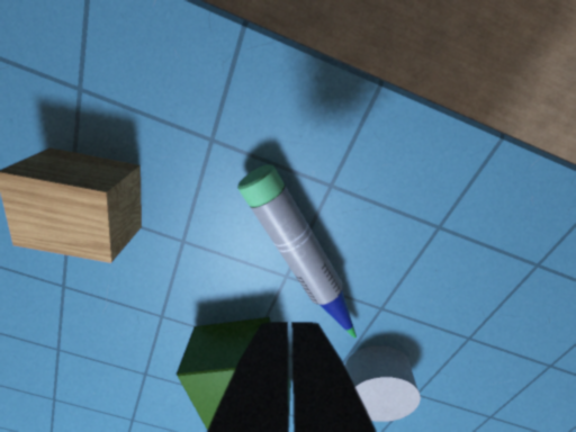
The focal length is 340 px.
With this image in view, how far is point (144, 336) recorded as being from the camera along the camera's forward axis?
0.213 m

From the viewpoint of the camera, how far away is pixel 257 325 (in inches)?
7.65

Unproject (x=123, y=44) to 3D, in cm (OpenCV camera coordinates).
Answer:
(-6.5, -6.8, 13.4)

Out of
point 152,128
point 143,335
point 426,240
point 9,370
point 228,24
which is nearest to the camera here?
point 228,24

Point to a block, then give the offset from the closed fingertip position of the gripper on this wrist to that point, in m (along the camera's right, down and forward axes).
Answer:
(72, 204), offset (-0.086, -0.039, 0.030)

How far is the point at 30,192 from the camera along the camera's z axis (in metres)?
0.132

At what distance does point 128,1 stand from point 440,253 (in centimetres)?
17.6

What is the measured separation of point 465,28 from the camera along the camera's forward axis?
79.8 centimetres

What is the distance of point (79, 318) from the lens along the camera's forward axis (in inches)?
8.19

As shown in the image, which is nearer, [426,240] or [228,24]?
[228,24]

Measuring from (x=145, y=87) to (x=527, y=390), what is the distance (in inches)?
11.15

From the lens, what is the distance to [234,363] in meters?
0.174

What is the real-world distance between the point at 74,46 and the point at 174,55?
40 mm

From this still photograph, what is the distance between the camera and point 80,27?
0.132 meters

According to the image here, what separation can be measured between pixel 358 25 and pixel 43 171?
2.760ft

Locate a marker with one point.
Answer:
[295, 241]

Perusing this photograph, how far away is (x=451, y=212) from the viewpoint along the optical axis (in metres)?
0.162

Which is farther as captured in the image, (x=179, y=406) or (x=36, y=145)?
(x=179, y=406)

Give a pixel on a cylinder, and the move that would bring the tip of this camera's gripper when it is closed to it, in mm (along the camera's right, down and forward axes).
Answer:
(384, 381), offset (53, 58, 86)

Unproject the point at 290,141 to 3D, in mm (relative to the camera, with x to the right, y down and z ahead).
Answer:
(1, -33, 149)
